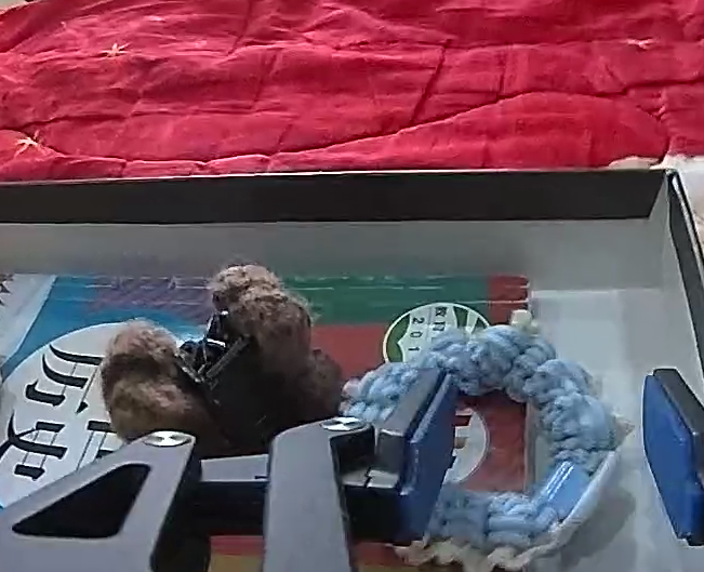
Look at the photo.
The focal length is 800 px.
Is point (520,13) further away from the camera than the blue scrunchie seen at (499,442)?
Yes
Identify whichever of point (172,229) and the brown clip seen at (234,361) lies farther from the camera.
Point (172,229)
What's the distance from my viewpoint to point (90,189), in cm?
About 25.2 cm
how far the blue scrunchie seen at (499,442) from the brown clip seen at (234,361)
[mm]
About 64 mm
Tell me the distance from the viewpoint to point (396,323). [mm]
About 221 mm
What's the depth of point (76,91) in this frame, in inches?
About 15.9 in
